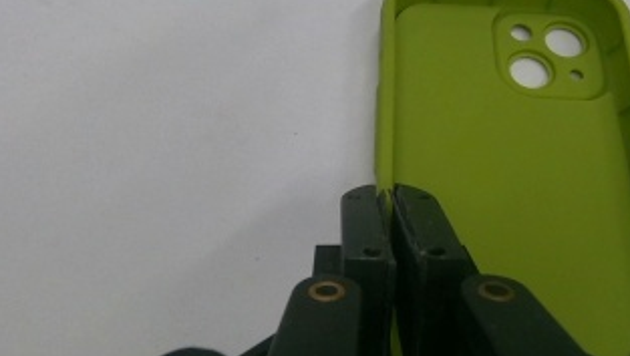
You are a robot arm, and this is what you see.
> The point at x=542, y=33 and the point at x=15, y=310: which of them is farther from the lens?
point at x=542, y=33
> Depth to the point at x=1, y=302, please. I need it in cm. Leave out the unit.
11.5
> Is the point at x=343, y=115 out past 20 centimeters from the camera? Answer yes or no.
no
